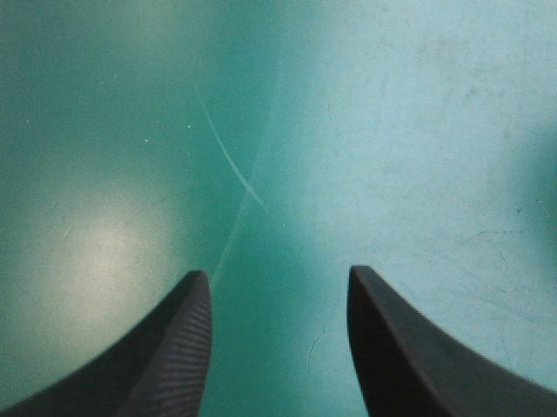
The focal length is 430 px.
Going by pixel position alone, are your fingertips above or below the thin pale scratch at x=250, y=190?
Below.

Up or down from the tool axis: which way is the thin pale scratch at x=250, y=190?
Down.

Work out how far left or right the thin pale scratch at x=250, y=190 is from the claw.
Left 1.6 centimetres.

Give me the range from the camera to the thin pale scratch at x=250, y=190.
27.3 centimetres.

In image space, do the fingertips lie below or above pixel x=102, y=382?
Above.

